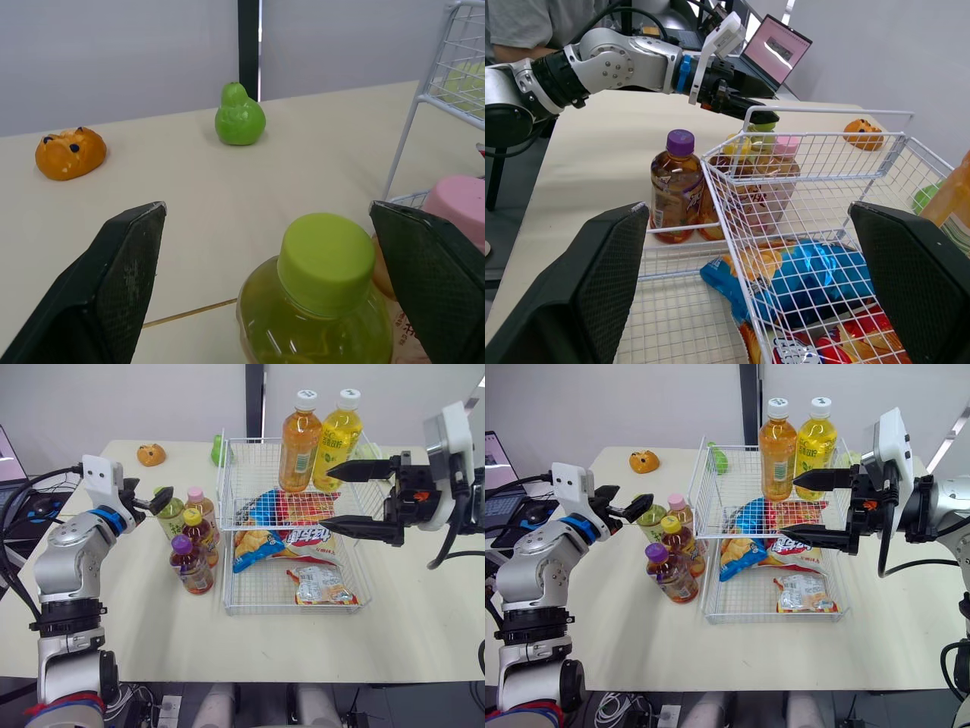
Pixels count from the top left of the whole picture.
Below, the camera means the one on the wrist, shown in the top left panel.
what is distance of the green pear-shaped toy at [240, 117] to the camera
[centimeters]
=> It's roughly 41.1 centimeters from the lens.
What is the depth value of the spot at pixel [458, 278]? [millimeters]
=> 62 millimeters.
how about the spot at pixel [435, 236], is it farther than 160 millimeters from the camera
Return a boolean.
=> false
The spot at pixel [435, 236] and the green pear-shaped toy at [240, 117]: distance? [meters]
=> Estimated: 0.360 meters.
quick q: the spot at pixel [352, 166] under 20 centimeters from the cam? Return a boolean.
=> false
